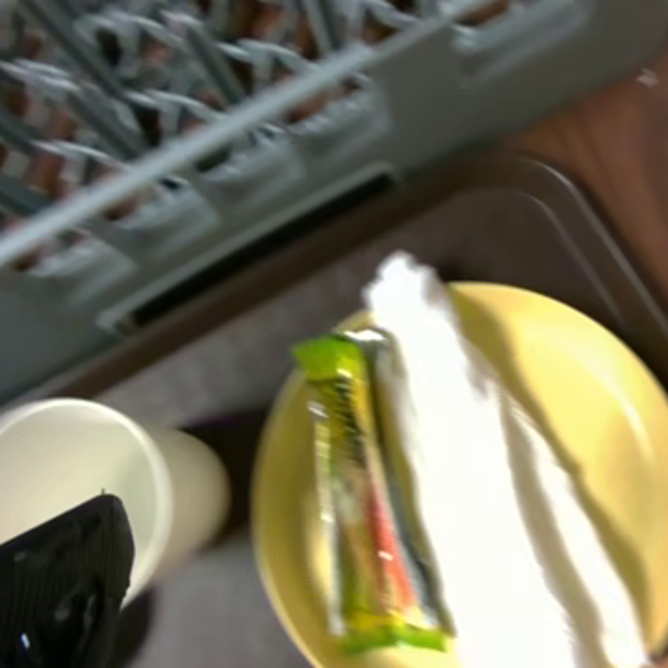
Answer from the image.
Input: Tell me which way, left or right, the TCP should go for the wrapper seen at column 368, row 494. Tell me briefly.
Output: It's left for the wrapper seen at column 368, row 494.
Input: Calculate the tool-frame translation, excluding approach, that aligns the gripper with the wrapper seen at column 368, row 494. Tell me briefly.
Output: The gripper should go 0.023 m left and 0.099 m down.
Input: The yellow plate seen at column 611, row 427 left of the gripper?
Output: No
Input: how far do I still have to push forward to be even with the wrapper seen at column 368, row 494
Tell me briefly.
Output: 0.133 m forward.
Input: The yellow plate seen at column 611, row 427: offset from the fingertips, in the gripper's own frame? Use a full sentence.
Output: Move the gripper 0.085 m right, 0.081 m down and 0.157 m forward.
